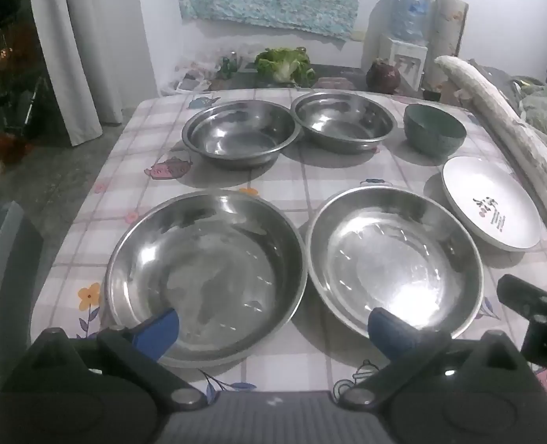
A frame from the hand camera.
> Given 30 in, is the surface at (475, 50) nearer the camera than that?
No.
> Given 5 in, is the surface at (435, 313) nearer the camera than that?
No.
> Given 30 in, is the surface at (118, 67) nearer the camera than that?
No.
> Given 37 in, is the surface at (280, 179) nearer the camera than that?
Yes.
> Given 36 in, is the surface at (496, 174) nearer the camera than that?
Yes.
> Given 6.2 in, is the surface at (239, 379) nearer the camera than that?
No.
